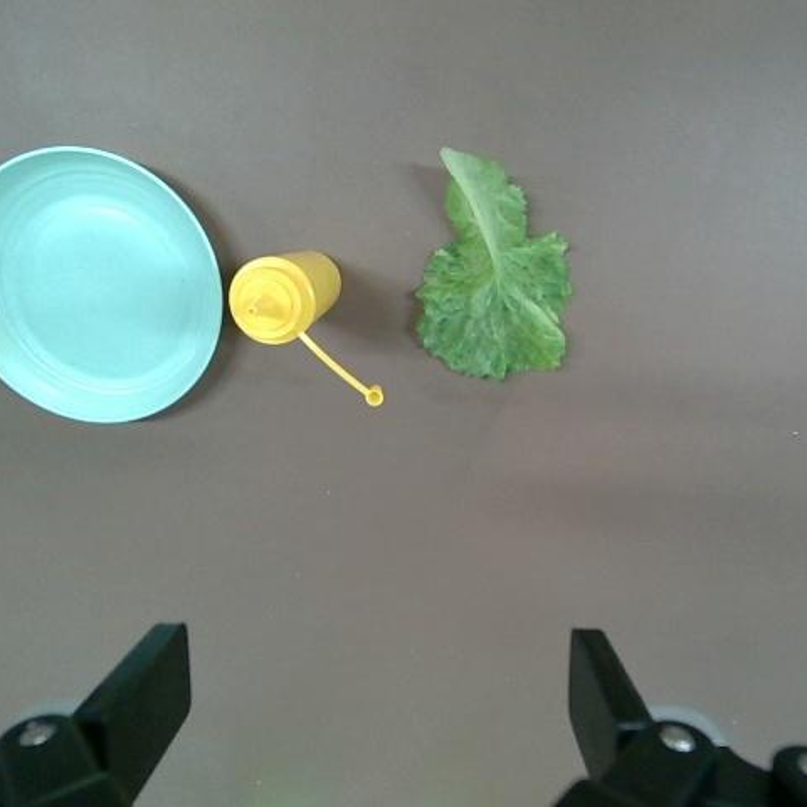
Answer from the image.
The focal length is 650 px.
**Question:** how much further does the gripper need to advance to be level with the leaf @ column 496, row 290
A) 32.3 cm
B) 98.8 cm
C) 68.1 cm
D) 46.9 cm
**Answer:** A

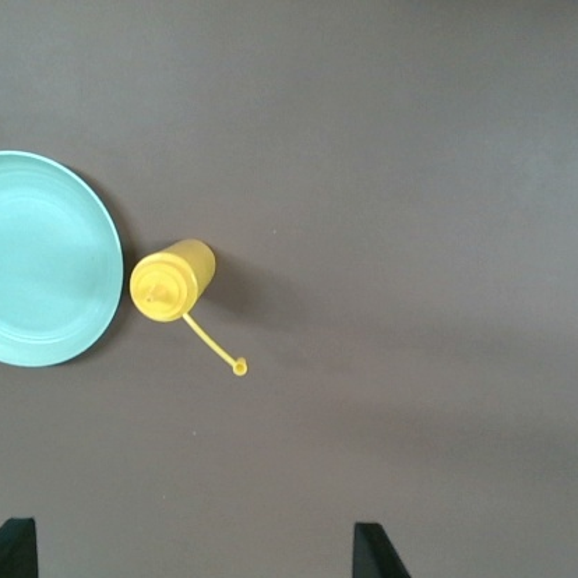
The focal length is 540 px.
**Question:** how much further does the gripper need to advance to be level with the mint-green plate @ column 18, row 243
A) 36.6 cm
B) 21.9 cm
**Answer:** A

